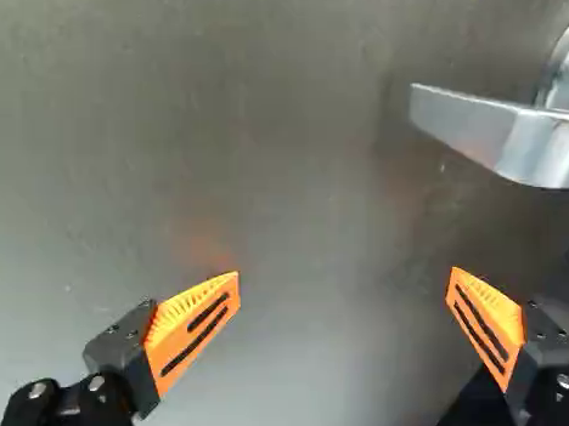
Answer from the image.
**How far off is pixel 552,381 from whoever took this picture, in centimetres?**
Roughly 8.9 centimetres

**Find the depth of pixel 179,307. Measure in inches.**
Roughly 5.9 inches

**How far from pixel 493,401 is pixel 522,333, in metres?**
Roughly 1.072 metres

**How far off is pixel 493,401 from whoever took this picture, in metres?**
Roughly 0.829 metres

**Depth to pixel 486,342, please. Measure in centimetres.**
Roughly 12.5 centimetres

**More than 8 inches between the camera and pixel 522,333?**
No

